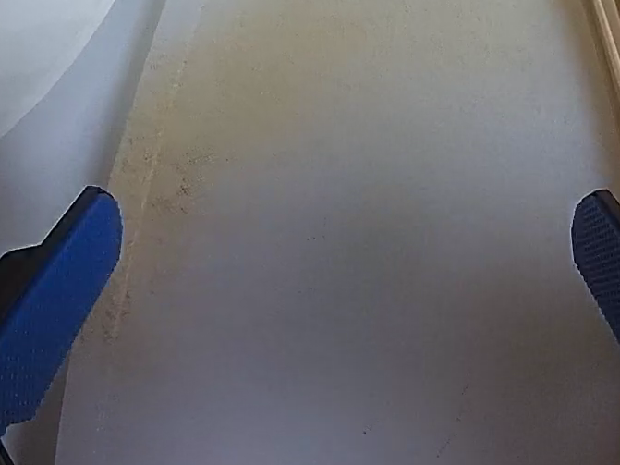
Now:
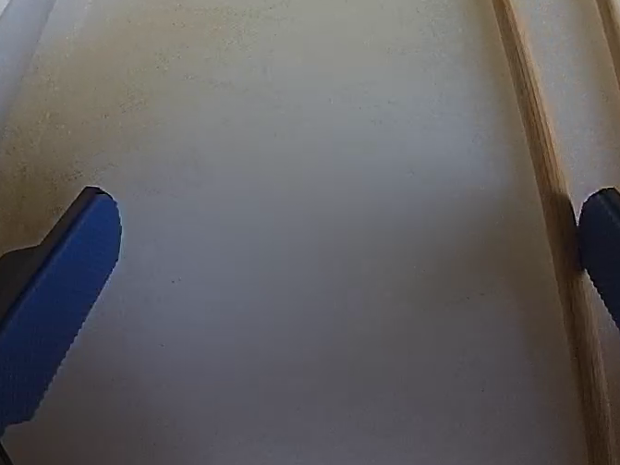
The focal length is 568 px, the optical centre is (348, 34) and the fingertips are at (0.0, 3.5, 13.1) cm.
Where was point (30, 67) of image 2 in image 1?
[146, 66]
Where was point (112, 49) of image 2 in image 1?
[228, 52]
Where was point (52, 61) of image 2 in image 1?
[171, 60]
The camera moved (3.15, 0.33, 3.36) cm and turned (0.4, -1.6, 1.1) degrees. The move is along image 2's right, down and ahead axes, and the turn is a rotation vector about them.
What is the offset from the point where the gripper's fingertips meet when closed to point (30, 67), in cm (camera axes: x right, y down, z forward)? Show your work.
In image 1: (146, 66)
Lens distortion: too large to triangulate
Depth ≈ 14.6 cm
Right of the camera ≈ -9.2 cm
Down from the camera ≈ 0.9 cm
Offset = (right, down, depth) - fingertips = (-9.2, 0.9, 14.6) - (0.0, 3.5, 13.1) = (-9.2, -2.6, 1.5) cm
If I closed now, would that point be between the fingertips? no
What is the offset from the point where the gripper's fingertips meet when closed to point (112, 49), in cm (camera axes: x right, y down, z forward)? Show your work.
In image 1: (228, 52)
Lens distortion: too large to triangulate
Depth ≈ 14.8 cm
Right of the camera ≈ -6.5 cm
Down from the camera ≈ 0.4 cm
Offset = (right, down, depth) - fingertips = (-6.5, 0.4, 14.8) - (0.0, 3.5, 13.1) = (-6.5, -3.1, 1.7) cm
If I closed now, would that point be between the fingertips? no
